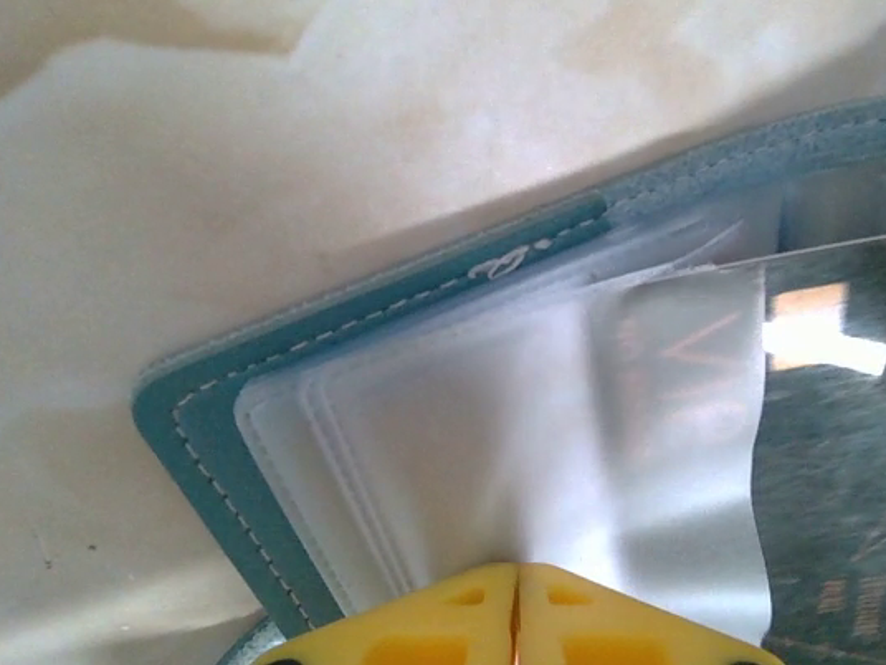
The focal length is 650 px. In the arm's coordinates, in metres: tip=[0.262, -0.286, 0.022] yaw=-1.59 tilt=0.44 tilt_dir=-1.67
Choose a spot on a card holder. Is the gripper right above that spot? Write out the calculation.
Card holder: pixel (199, 450)
Where the gripper would land: (487, 546)
Offset right in the picture ≈ -0.036 m
Offset up in the picture ≈ 0.030 m
Picture right, in the arm's axes = (cos(yaw), sin(yaw)) = (cos(-1.59), sin(-1.59)) = (-0.019, -1.000)
Picture up, in the arm's axes = (-sin(yaw), cos(yaw)) = (1.000, -0.019)
Move = offset right · picture right + offset up · picture up = -0.036 · (-0.019, -1.000) + 0.030 · (1.000, -0.019) = (0.031, 0.035) m
New position = tip + move = (0.262, -0.286) + (0.031, 0.035) = (0.293, -0.251) m
Length of the move = √(0.031² + 0.035²) = 0.047 m
Lined up (within 0.02 m)? 0.047 ≥ 0.02, so no
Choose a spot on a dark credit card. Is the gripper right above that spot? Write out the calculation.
Dark credit card: pixel (868, 533)
Where the gripper would land: (487, 546)
Offset right in the picture ≈ 0.068 m
Offset up in the picture ≈ -0.010 m
Picture right, in the arm's axes = (cos(yaw), sin(yaw)) = (cos(-1.59), sin(-1.59)) = (-0.019, -1.000)
Picture up, in the arm's axes = (-sin(yaw), cos(yaw)) = (1.000, -0.019)
Move = offset right · picture right + offset up · picture up = 0.068 · (-0.019, -1.000) + (-0.010) · (1.000, -0.019) = (-0.011, -0.068) m
New position = tip + move = (0.262, -0.286) + (-0.011, -0.068) = (0.251, -0.354) m
Length of the move = √((-0.011)² + (-0.068)²) = 0.069 m
Lined up (within 0.02 m)? 0.069 ≥ 0.02, so no
